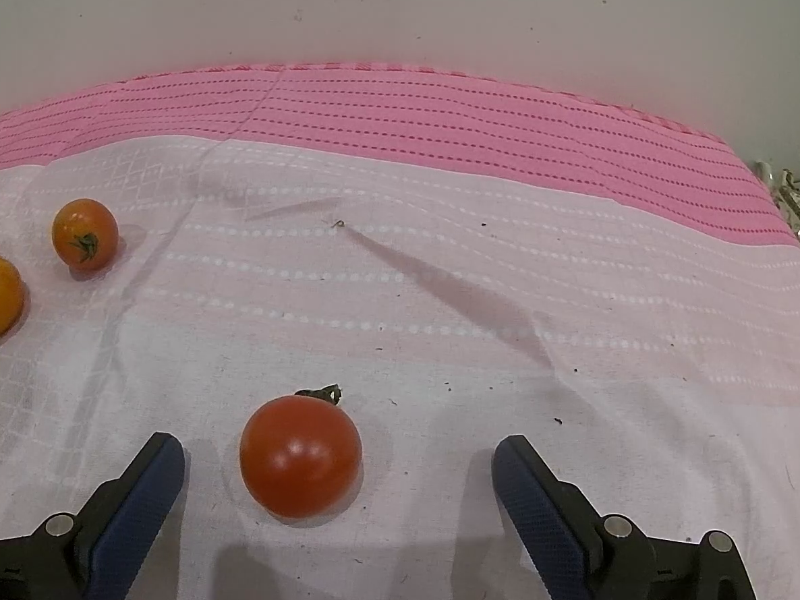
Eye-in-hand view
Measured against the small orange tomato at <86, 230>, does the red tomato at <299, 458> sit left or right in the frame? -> Right.
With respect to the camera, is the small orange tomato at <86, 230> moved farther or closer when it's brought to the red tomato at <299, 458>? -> Closer.
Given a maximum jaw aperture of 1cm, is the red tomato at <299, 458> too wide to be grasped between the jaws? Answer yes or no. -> Yes.
